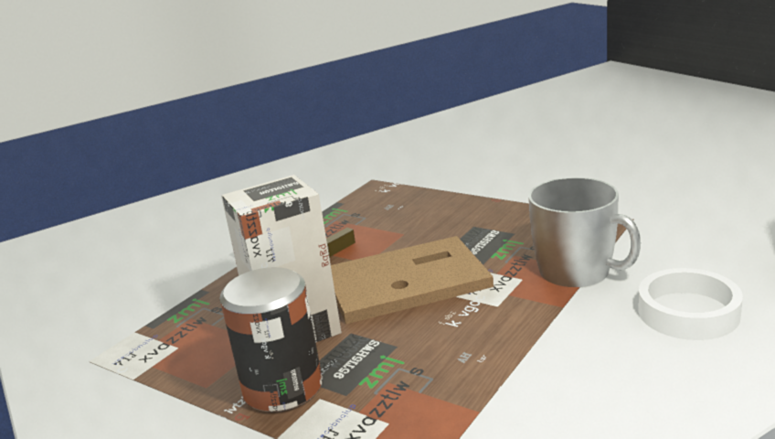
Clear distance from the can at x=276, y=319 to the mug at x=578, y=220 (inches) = 10
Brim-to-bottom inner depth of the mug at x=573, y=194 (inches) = 3
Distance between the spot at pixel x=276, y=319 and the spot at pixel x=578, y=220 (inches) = 13
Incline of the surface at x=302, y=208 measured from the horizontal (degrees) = 90
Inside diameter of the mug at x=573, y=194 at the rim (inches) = 3
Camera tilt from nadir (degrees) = 65
